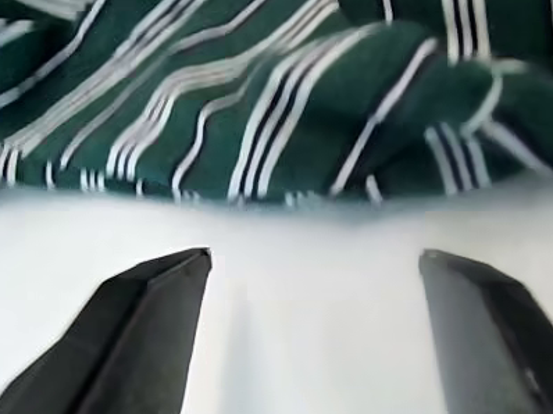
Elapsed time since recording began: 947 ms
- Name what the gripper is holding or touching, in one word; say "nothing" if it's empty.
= Nothing
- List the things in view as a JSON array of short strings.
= ["striped green cloth", "white surface", "two dark gripper fingers"]
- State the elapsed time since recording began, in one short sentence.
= The elapsed time is 947 ms.
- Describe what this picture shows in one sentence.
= A dark green cloth with white and black stripes lies rumpled on a white surface, in front of two open dark gripper fingers.
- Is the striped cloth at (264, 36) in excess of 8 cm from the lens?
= Yes
